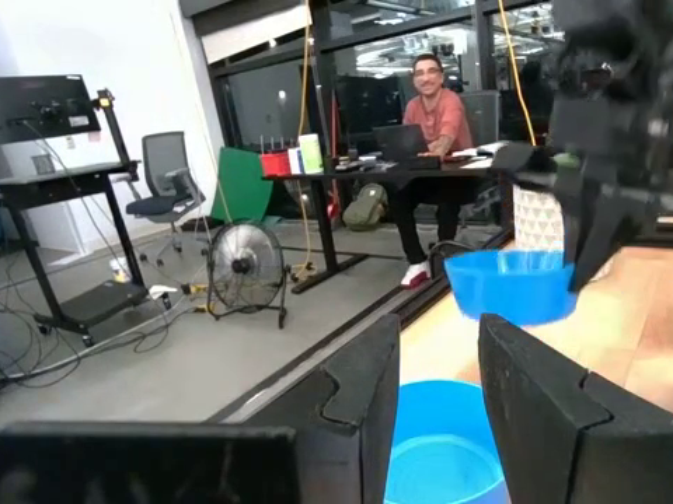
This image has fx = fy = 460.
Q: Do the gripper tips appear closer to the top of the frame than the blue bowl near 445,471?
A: Yes.
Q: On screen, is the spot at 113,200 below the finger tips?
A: No.
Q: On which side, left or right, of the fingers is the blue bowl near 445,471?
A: In the photo, the blue bowl near 445,471 is found to the right of the gripper.
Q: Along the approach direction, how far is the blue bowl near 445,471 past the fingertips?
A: Along the gripper's pointing direction, the blue bowl near 445,471 lies ahead of the fingertips by 0.16 meters.
